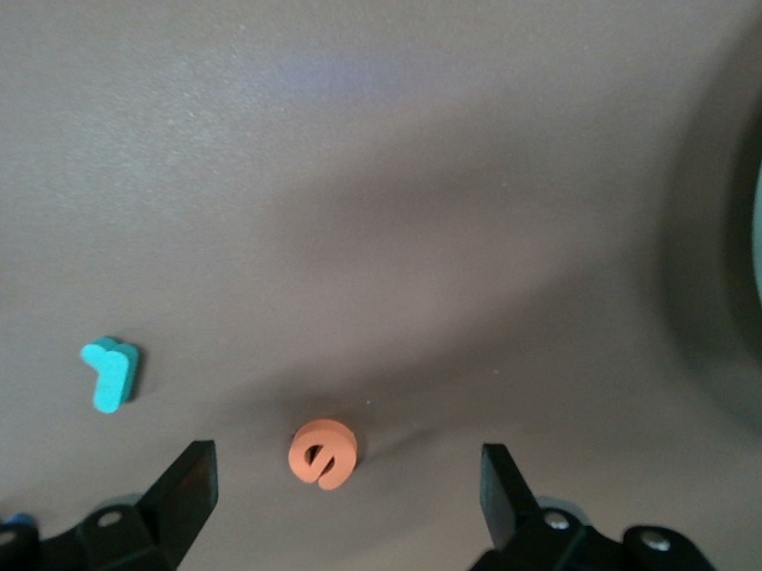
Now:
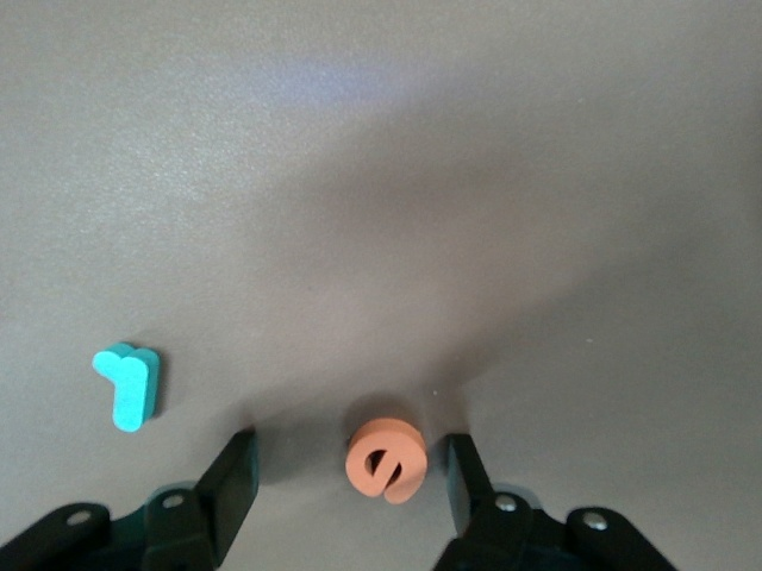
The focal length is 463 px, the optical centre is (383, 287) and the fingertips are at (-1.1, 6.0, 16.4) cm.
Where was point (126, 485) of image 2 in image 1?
[98, 457]
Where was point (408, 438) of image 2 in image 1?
[342, 438]
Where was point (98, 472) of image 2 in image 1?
[74, 445]
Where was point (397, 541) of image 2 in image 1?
[324, 521]
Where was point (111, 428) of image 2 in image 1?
[90, 409]
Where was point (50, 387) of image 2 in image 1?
[39, 368]
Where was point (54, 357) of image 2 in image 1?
[45, 344]
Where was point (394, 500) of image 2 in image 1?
[326, 486]
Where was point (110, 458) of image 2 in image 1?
[86, 433]
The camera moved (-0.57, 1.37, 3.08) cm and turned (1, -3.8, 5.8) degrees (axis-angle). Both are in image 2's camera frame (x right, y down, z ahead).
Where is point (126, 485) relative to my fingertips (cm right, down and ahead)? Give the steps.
Match in image 1: (98, 457)
Lens distortion: small
With the camera's turn undone = (98, 457) rotated by (-1, 3.8, -5.8) degrees = (155, 486)
Shift in x = 155 − 126 = 29 px
Pixels from centre = 155 − 383 = -228 px
Depth = (focal length × move right − pixels from centre × move ahead) / shift = (463 × (-0.57) − (-228) × 3.08) / 29 = (-263.91 − (-702.24)) / 29 = 438.33 / 29 = 15.1 cm
Right of the camera ≈ -8.5 cm
Down from the camera ≈ 6.6 cm
From the fingertips = (right, down, depth) − fingertips = (-8.5, 6.6, 15.1) − (-1.1, 6.0, 16.4) = (-7.4, 0.6, -1.3) cm
Between the fingers? no
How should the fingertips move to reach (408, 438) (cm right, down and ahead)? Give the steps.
Match in image 1: (342, 438)
Lens distortion: small
With the camera's turn undone = (342, 438) rotated by (-1, 3.8, -5.8) degrees = (389, 448)
Shift in x = 389 − 408 = -19 px
Pixels from centre = 389 − 383 = 6 px
Depth = (focal length × move right − pixels from centre × move ahead) / shift = (463 × (-0.57) − 6 × 3.08) / (-19) = (-263.91 − 18.48) / (-19) = -282.39 / (-19) = 14.9 cm
Right of the camera = (x − centre x) × depth / focal length = (408 − 383) × 14.9 / 463 = 0.8 cm
Down from the camera = (y − centre y) × depth / focal length = (438 − 287) × 14.9 / 463 = 4.9 cm
From the fingertips = (right, down, depth) − fingertips = (0.8, 4.9, 14.9) − (-1.1, 6.0, 16.4) = (1.9, -1.1, -1.5) cm
Between the fingers? maybe
